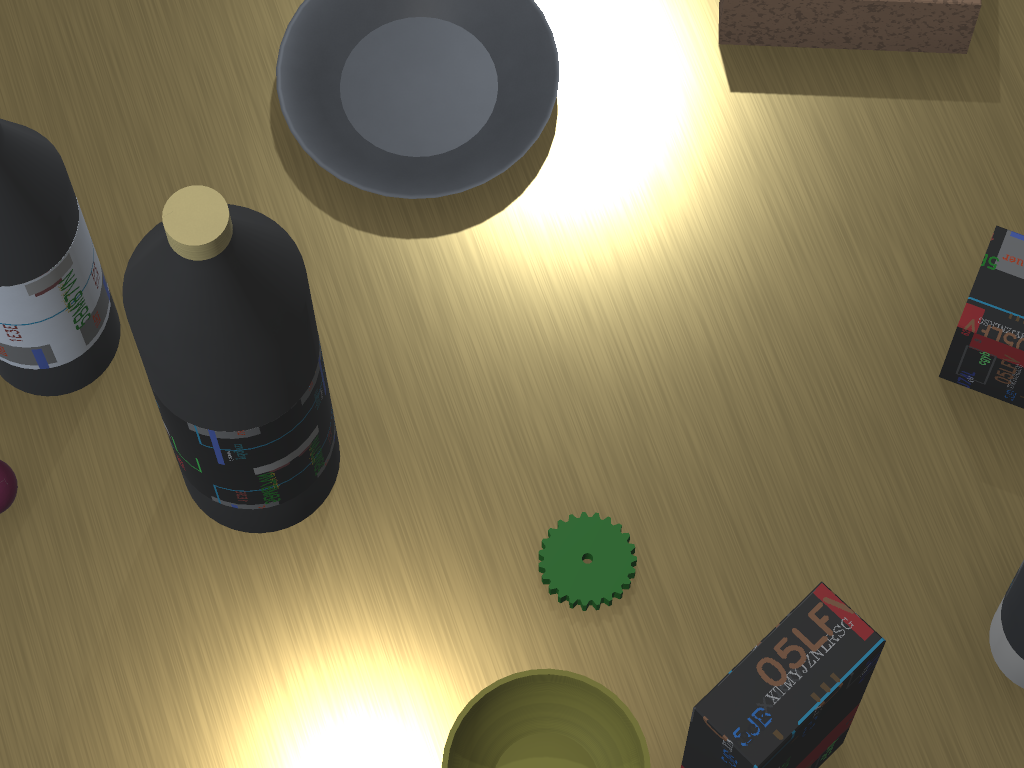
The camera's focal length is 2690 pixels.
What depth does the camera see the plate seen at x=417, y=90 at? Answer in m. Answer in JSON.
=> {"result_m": 1.57}
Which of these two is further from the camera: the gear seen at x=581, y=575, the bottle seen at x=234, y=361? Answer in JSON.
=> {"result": "gear"}
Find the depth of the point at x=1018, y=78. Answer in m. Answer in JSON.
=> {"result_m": 1.58}
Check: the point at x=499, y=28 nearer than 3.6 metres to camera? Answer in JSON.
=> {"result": true}
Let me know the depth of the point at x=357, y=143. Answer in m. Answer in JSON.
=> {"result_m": 1.56}
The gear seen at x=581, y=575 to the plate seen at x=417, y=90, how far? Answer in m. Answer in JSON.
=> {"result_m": 0.31}
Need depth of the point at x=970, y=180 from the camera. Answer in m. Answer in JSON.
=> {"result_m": 1.55}
